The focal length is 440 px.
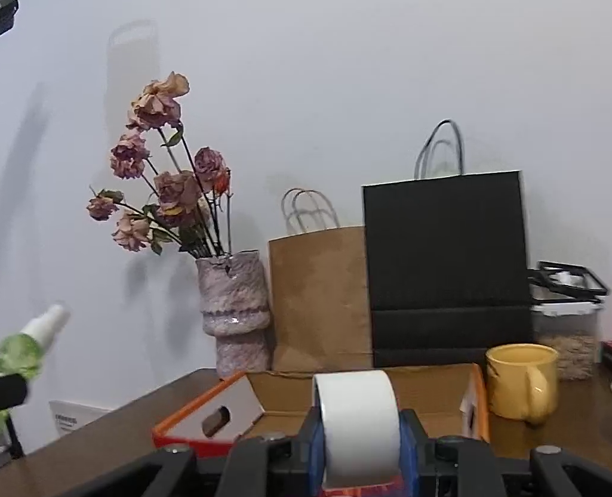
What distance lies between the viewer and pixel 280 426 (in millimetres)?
565

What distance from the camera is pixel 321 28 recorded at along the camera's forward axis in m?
0.83

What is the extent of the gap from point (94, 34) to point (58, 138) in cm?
33.2

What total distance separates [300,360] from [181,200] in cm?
35.5

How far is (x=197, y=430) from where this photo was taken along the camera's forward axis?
18.72 inches

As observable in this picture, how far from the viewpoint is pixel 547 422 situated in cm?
45.3

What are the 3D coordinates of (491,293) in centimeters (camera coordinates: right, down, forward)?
(27.1, 6.2, 61.2)

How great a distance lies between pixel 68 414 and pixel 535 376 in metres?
1.39

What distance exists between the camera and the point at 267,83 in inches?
34.89

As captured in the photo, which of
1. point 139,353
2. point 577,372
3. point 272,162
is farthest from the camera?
point 139,353

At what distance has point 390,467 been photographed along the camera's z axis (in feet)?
0.39

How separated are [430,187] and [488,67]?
0.27m

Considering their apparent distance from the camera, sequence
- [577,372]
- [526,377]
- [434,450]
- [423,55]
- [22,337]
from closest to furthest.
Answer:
[434,450], [22,337], [526,377], [577,372], [423,55]

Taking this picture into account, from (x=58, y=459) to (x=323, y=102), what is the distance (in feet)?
2.49

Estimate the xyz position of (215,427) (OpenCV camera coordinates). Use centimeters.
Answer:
(-11.6, 21.4, 50.6)

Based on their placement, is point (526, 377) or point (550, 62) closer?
point (526, 377)

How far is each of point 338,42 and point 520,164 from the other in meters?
0.42

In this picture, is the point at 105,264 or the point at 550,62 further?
the point at 105,264

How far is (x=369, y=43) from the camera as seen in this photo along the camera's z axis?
0.79 m

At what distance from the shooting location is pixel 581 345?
1.863 feet

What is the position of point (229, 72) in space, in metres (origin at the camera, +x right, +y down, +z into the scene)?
(-0.175, -0.392, 0.923)

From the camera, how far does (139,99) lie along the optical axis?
61.6 cm

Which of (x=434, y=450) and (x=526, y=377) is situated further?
(x=526, y=377)
